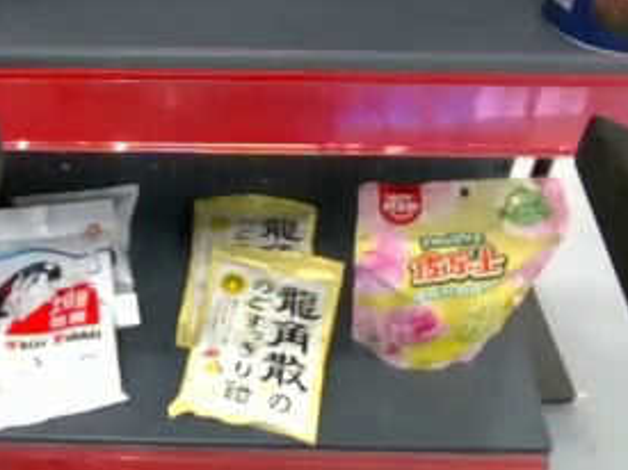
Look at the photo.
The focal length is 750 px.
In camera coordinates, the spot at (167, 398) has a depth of 0.699 m.
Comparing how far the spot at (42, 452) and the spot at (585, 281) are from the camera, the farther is the spot at (585, 281).
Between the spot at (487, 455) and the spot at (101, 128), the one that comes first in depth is the spot at (101, 128).
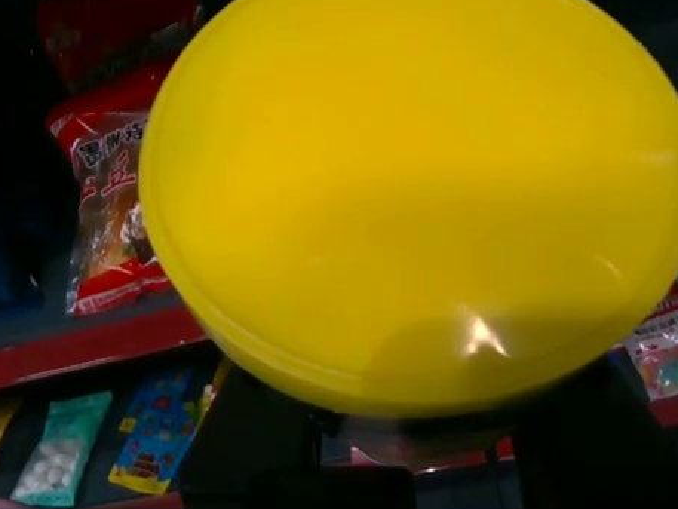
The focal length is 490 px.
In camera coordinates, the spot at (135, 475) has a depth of 0.868 m.
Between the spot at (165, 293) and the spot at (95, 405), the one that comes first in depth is the spot at (165, 293).
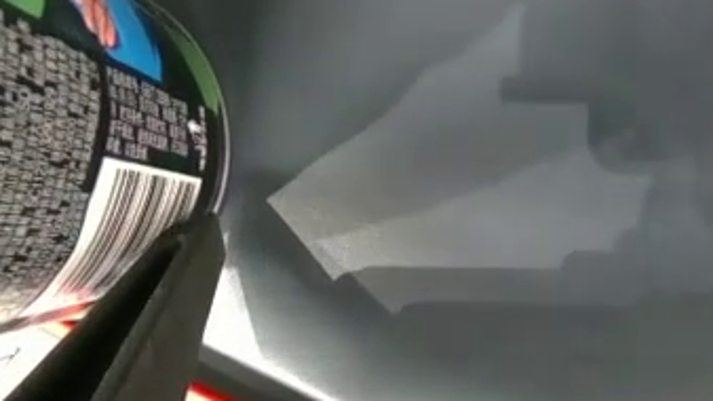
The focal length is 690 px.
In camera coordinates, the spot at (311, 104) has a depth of 0.152 m.
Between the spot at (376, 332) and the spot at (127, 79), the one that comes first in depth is the spot at (127, 79).
